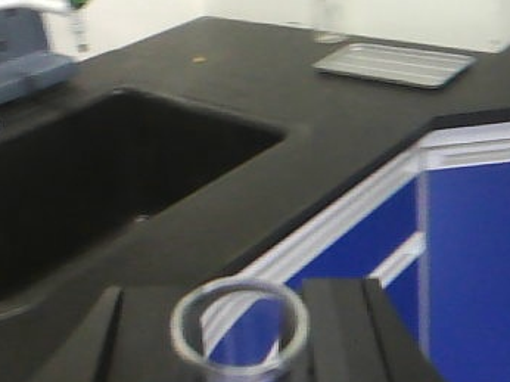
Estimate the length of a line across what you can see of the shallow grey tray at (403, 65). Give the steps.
True size ≈ 24.2 cm
Edge pixels: (326, 56), (457, 72)
Apparent size = √((457 − 326)² + (72 − 56)²) = 132 px
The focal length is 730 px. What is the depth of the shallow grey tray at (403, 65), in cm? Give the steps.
Distance = focal length × true size ÷ apparent size = 730 × 24.2 ÷ 132 = 133.8 cm
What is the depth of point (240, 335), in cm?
10.9
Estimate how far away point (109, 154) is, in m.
1.316
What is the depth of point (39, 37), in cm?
137.3
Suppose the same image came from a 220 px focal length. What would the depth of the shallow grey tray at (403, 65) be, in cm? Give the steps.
Distance = focal length × true size ÷ apparent size = 220 × 24.2 ÷ 132 = 40.3 cm
